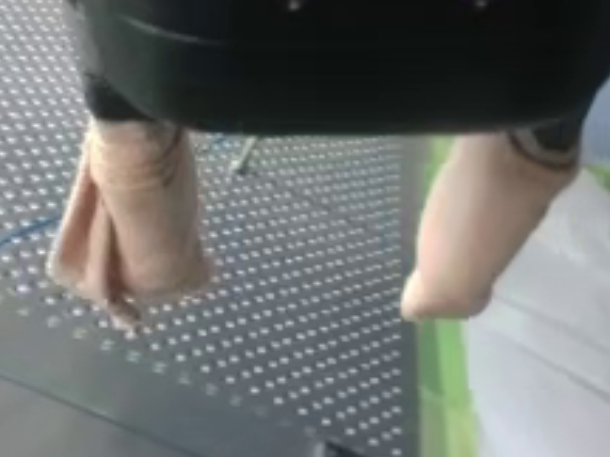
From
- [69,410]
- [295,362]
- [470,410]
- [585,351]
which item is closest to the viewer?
[69,410]

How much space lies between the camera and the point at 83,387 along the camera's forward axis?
562mm

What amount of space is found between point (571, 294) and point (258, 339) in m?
0.437

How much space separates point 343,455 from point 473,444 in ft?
0.450

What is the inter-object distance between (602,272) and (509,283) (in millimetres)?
182

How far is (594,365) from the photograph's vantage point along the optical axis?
0.884 m

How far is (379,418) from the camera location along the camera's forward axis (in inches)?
26.61

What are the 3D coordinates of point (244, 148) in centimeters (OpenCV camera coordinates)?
(-6.0, -7.9, 84.0)

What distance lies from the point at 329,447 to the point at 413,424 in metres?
0.095

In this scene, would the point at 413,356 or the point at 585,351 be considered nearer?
the point at 413,356

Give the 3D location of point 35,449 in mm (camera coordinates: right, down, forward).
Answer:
(-163, 134, 515)

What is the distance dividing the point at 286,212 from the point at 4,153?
0.857 ft

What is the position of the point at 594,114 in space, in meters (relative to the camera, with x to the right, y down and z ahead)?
(0.433, -0.172, 1.309)

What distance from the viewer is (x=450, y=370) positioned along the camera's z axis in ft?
2.494

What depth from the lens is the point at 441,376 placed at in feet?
2.462

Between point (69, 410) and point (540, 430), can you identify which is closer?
point (69, 410)

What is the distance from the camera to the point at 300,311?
0.719m

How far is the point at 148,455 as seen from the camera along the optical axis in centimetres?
55.1

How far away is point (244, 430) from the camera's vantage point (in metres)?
0.603

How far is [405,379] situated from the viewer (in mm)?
723

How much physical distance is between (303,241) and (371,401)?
17.0cm

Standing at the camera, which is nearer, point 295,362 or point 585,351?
point 295,362

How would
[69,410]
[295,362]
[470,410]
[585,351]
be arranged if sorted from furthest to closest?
[585,351] > [470,410] > [295,362] > [69,410]
